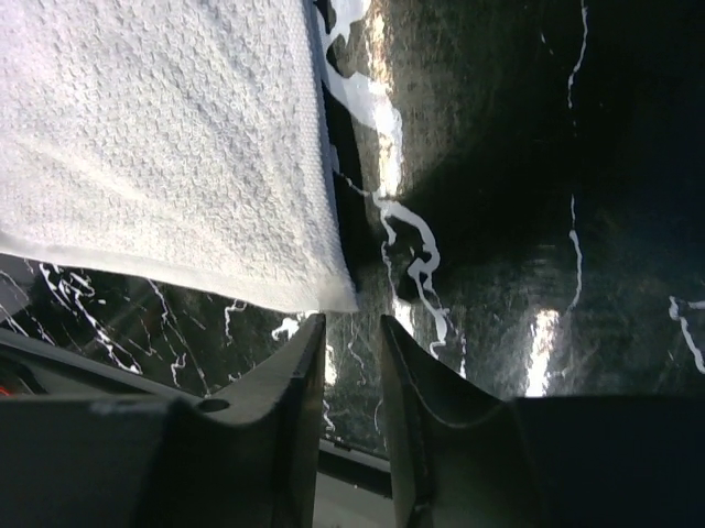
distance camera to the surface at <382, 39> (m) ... 0.108
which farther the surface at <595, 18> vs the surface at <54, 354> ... surface at <54, 354>
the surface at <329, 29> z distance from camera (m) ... 0.112
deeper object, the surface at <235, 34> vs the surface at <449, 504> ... surface at <235, 34>
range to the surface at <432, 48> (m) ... 0.104
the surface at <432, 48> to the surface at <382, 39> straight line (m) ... 0.013
